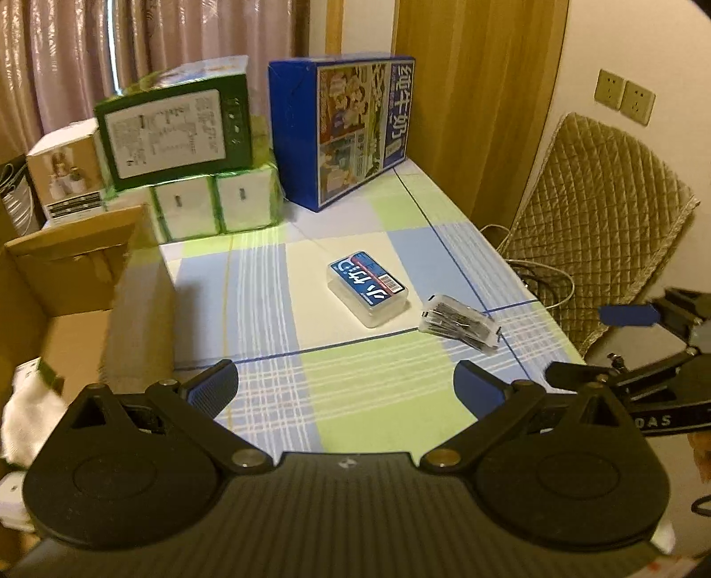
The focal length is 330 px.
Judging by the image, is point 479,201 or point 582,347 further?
point 479,201

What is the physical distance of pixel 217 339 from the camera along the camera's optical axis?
1.075ft

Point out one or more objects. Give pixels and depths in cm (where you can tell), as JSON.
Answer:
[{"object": "clear packet", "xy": [460, 323]}, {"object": "blue-labelled box", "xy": [368, 289], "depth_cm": 34.6}]

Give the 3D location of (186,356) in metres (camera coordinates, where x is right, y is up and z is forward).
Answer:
(-0.165, -0.077, 0.309)

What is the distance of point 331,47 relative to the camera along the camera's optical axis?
2.663 feet

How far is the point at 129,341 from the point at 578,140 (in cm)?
91.4

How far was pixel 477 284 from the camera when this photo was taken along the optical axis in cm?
40.5

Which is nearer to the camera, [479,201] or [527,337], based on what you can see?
[527,337]

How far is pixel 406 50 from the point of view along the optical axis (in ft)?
1.776

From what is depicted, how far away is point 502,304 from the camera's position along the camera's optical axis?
38.2 centimetres

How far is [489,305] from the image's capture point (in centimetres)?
38.1

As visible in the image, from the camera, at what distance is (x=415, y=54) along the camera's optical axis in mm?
549

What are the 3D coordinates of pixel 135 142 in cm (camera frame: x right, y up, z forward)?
(-26.5, 17.4, 32.7)

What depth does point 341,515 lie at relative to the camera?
1.79 inches

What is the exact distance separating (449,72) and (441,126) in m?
0.133

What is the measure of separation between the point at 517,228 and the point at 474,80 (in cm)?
44.4

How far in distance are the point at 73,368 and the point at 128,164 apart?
261 millimetres

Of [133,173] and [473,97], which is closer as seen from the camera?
[133,173]
